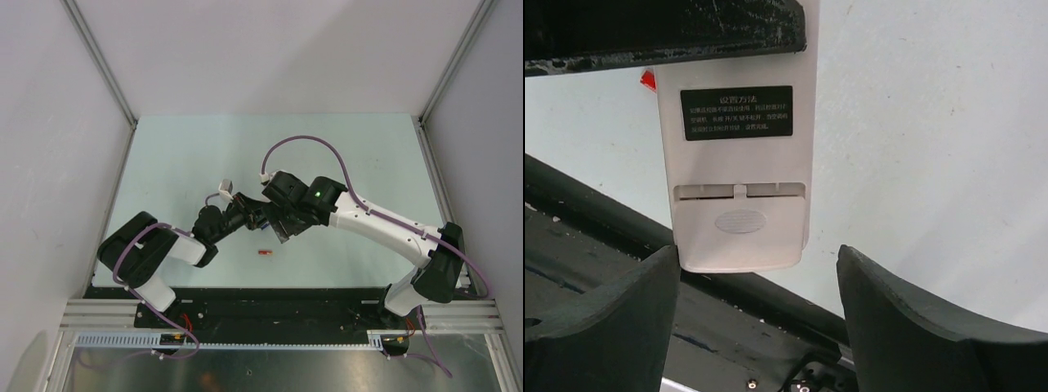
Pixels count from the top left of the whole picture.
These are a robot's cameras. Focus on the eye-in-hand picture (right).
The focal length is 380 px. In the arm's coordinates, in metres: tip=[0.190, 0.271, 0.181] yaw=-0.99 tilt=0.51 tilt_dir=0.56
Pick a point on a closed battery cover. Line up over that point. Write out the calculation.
Closed battery cover: at (739, 222)
Going straight down, the gripper lands at: (757, 252)
Gap right in the picture ≈ -0.007 m
Gap up in the picture ≈ 0.014 m
Picture right, in the arm's axes = (cos(yaw), sin(yaw)) = (cos(-0.99), sin(-0.99)) = (0.549, -0.836)
Picture up, in the arm's axes = (-sin(yaw), cos(yaw)) = (0.836, 0.549)
Move = gap right * picture right + gap up * picture up = -0.007 * (0.549, -0.836) + 0.014 * (0.836, 0.549) = (0.008, 0.014) m
New position = tip + move = (0.190, 0.271) + (0.008, 0.014) = (0.198, 0.285) m
Distance to move = sqrt(0.008^2 + 0.014^2) = 0.016 m
Lined up to begin with (within 0.02 m)? 0.016 < 0.02, so yes
